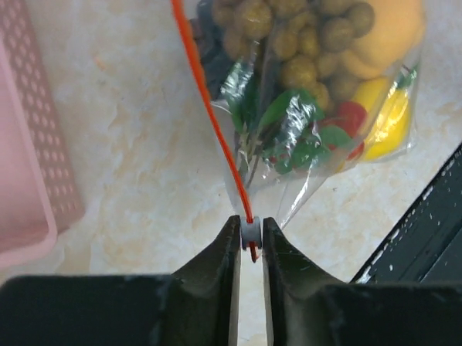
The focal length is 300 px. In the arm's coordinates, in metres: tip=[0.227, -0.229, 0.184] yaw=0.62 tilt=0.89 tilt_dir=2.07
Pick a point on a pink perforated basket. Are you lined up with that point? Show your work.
Pink perforated basket: at (36, 173)
Spot straight below the gripper: (253, 224)
Offset right in the picture: about -0.143 m
Offset up in the picture: about 0.028 m
Picture right, in the arm's axes = (cos(yaw), sin(yaw)) = (cos(0.62), sin(0.62)) = (0.814, 0.581)
Picture up, in the arm's axes = (-sin(yaw), cos(yaw)) = (-0.581, 0.814)
Move = offset right * picture right + offset up * picture up = -0.143 * (0.814, 0.581) + 0.028 * (-0.581, 0.814) = (-0.133, -0.060) m
Goal = tip + move = (0.227, -0.229) + (-0.133, -0.060) = (0.094, -0.289) m
Length of the move = sqrt((-0.133)^2 + (-0.060)^2) = 0.146 m
Lined up (within 0.02 m)? 0.146 >= 0.02, so no
